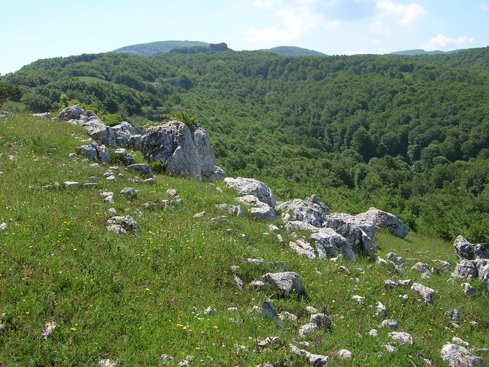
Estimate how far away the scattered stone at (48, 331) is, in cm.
615.2
